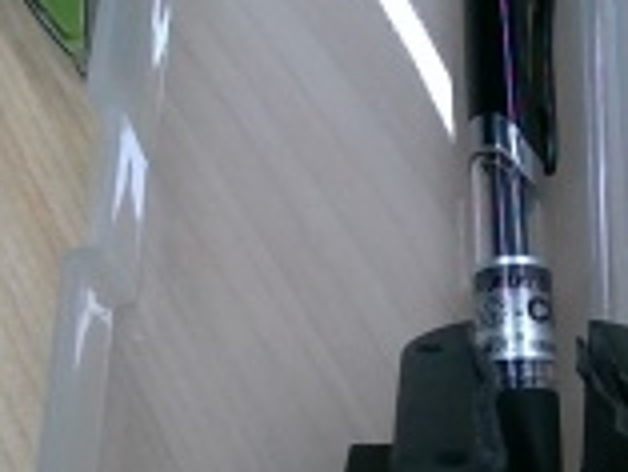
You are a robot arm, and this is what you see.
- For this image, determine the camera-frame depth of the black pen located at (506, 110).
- Depth: 13.5 centimetres.
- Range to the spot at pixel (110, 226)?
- Somewhere near 13.9 centimetres.
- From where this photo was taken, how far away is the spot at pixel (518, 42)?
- Approximately 13.9 centimetres.
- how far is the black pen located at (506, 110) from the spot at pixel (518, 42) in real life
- Around 1.2 centimetres, point to point.
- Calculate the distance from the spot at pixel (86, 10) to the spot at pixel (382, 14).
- It's about 4.7 centimetres.
